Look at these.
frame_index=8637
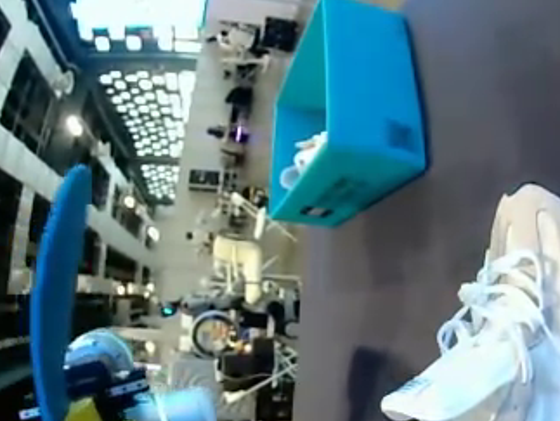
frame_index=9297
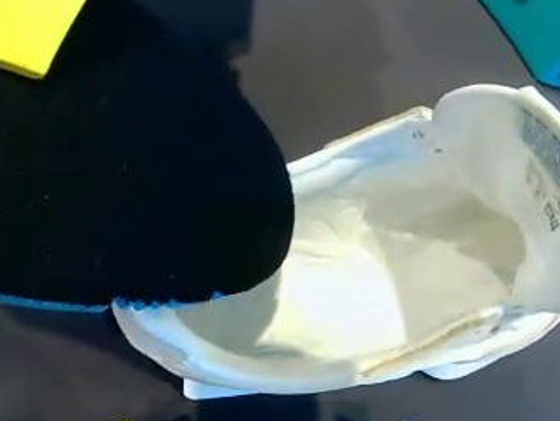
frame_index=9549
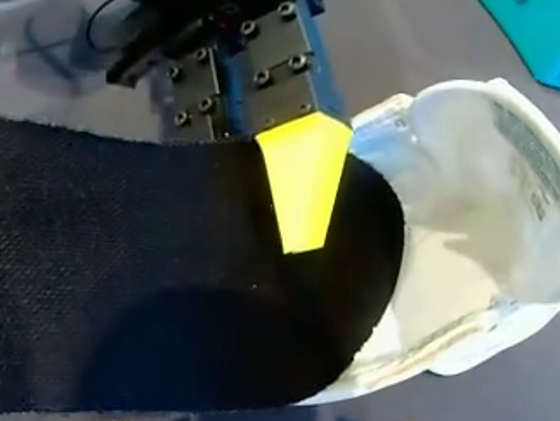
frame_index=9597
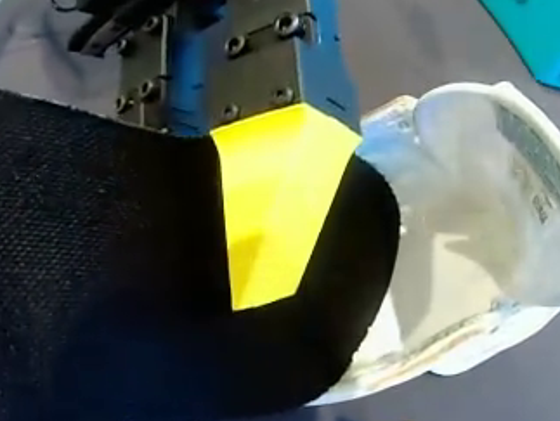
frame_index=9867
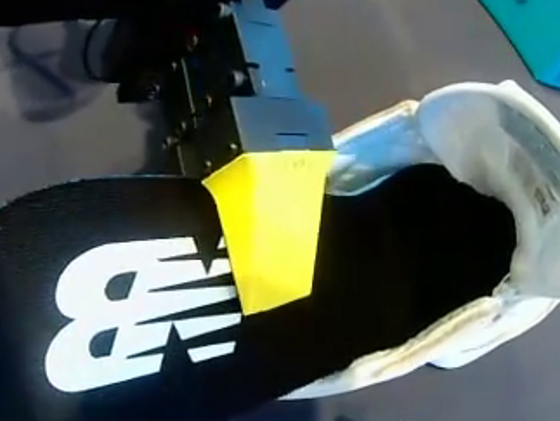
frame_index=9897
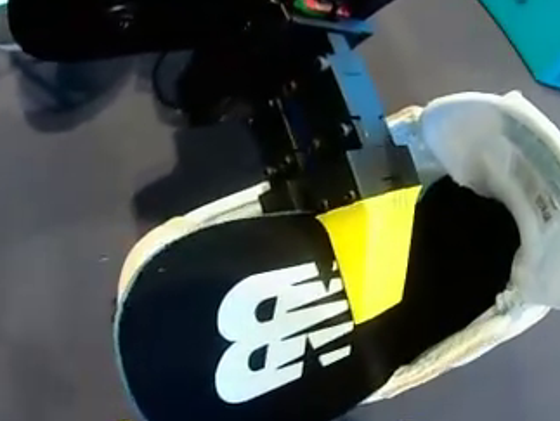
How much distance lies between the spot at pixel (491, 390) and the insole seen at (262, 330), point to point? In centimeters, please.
around 19.8 centimeters
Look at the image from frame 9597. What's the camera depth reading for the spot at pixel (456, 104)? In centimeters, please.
around 9.7 centimeters
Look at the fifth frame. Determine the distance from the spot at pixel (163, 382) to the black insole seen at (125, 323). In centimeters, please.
around 1.6 centimeters
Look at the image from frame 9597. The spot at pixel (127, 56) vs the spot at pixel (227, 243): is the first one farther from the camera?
yes
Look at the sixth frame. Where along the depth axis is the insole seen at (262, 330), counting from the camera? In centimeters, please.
around 8.5 centimeters
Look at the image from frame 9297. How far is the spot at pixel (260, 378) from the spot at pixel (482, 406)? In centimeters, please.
around 17.3 centimeters
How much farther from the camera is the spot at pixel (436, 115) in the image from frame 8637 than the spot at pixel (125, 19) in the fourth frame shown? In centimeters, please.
35.1 centimeters
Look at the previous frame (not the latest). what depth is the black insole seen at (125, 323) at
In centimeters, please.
around 6.5 centimeters
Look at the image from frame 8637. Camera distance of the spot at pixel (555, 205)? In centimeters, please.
around 20.3 centimeters
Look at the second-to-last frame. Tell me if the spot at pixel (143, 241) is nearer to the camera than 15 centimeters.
yes
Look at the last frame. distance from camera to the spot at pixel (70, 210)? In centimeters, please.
around 22.6 centimeters
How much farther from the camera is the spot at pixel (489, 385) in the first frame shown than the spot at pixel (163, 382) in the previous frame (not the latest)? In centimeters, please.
8.4 centimeters
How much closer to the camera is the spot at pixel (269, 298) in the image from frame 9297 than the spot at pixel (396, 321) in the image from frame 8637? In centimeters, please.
30.5 centimeters
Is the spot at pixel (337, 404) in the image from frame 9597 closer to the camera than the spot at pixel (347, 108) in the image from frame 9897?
no
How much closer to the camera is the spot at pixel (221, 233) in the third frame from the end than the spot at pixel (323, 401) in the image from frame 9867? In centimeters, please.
11.7 centimeters
